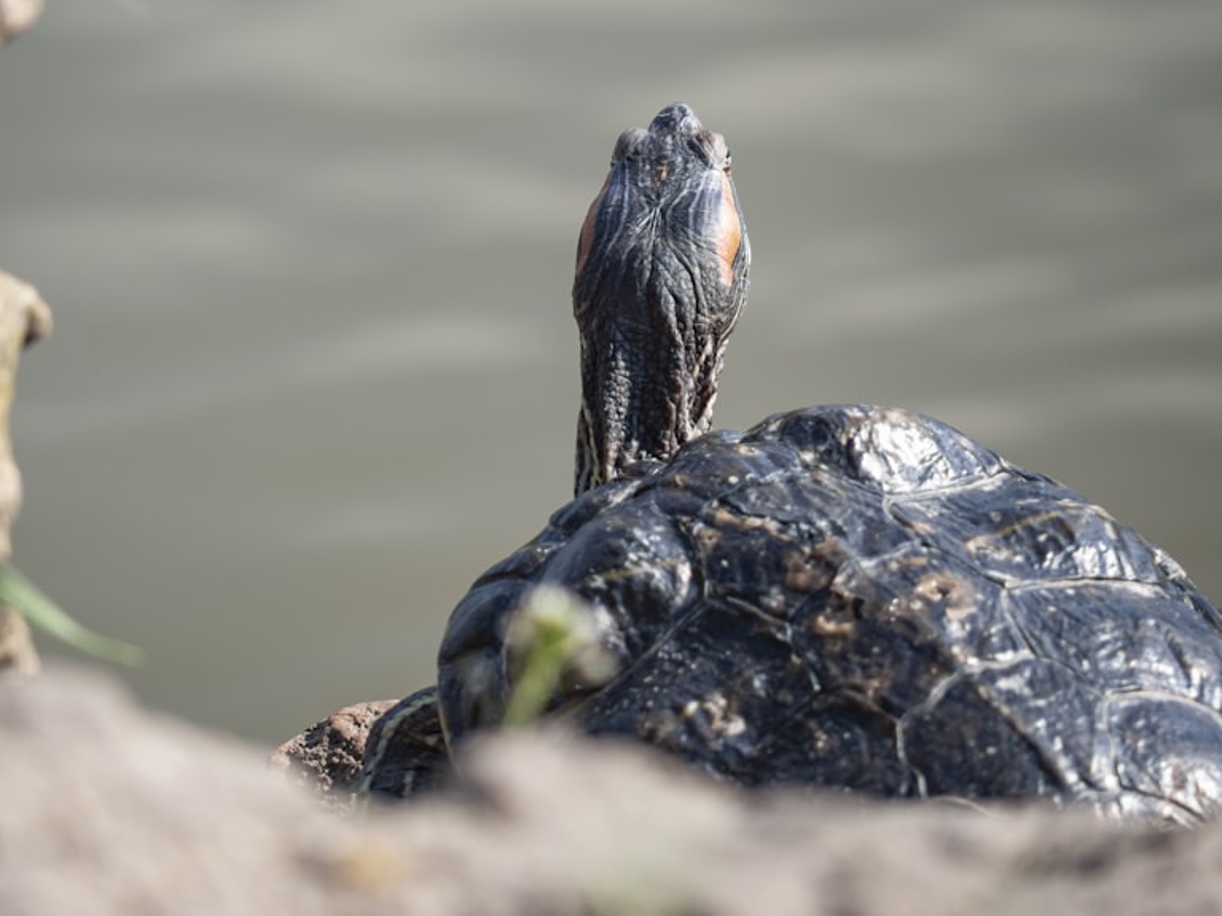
Which is nearest the camera out of the small plant sprout at x=552, y=652 and the spot at x=744, y=684? The small plant sprout at x=552, y=652
Determine the distance from the small plant sprout at x=552, y=652 to the spot at x=800, y=692. Say it as you would aloud. Twenty centimetres
Assess if the spot at x=800, y=692 is at a larger distance from the camera than the green leaf at x=10, y=591. Return a boolean. True
